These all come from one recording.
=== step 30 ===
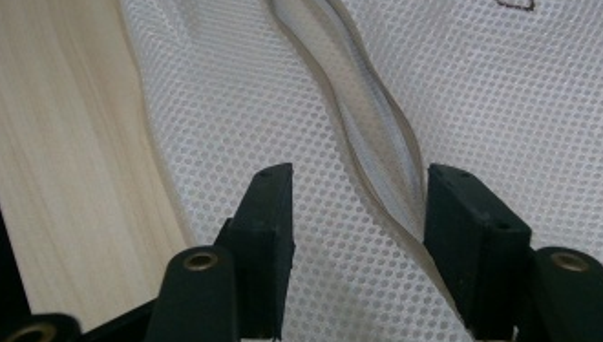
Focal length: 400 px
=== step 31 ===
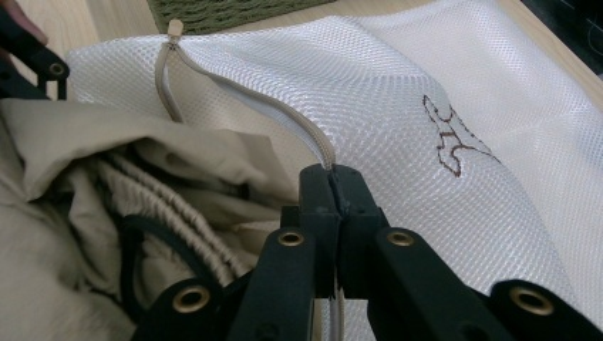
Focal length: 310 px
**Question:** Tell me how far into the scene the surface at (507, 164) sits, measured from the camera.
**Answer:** approximately 28.4 centimetres

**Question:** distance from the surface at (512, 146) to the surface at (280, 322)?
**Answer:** approximately 32.0 centimetres

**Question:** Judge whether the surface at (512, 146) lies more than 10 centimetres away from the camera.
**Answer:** yep

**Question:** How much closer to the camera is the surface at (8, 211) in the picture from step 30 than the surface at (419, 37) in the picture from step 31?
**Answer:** 17.1 centimetres

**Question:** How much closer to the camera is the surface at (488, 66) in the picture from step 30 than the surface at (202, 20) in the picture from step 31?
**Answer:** 13.4 centimetres

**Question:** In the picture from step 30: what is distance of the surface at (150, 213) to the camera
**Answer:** approximately 16.5 centimetres

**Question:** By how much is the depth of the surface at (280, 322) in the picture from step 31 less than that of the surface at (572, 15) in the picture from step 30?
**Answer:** 12.6 centimetres

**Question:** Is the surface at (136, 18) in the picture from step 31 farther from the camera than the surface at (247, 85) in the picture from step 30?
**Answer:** yep

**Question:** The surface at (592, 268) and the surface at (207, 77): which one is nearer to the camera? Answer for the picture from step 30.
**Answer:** the surface at (592, 268)

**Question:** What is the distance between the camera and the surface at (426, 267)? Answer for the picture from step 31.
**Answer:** approximately 6.3 centimetres

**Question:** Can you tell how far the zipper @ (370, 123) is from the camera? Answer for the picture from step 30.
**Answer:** approximately 17.1 centimetres

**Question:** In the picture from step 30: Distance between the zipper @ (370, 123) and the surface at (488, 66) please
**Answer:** approximately 6.2 centimetres

